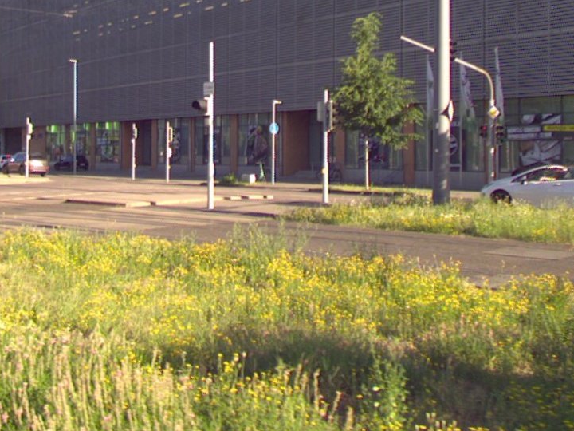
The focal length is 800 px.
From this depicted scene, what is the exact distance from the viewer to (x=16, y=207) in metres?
24.4

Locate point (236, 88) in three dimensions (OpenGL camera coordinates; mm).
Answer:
(-3838, 9133, -58871)

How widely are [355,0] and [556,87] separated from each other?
13.9m

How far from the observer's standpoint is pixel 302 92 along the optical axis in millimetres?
53780

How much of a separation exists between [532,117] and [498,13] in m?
5.66

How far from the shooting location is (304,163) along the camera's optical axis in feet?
185

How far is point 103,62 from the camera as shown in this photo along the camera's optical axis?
72.8 m

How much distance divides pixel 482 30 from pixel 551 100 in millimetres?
5143

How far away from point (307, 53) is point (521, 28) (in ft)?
50.4

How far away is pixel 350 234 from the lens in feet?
56.8

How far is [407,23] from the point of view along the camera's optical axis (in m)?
46.8

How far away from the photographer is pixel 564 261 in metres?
13.4

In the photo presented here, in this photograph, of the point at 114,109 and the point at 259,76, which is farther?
the point at 114,109

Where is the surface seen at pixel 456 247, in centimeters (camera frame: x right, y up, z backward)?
(298, -52, -1509)

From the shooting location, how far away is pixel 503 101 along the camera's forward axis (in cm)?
4079

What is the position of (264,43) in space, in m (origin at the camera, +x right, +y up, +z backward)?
(-1.68, 11.88, -56.36)

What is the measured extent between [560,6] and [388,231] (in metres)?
27.3

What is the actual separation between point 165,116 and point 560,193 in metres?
46.6

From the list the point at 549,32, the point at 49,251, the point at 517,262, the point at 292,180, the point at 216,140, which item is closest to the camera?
the point at 49,251

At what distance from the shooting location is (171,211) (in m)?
22.1

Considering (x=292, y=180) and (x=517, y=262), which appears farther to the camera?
(x=292, y=180)

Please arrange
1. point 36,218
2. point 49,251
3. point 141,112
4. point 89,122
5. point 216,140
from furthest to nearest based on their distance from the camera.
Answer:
point 89,122, point 141,112, point 216,140, point 36,218, point 49,251

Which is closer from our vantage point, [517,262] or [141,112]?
[517,262]
